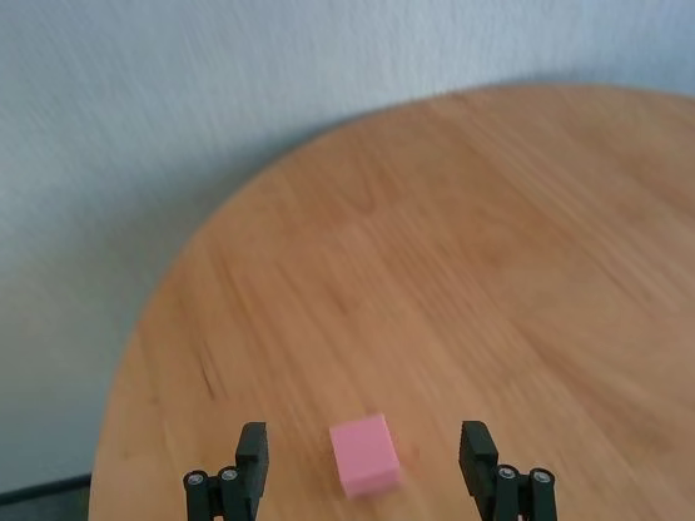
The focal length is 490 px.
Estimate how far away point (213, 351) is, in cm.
33.3
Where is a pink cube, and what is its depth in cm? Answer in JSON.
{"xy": [365, 456], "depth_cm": 24.9}
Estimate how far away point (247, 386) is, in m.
0.315
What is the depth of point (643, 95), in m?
0.422
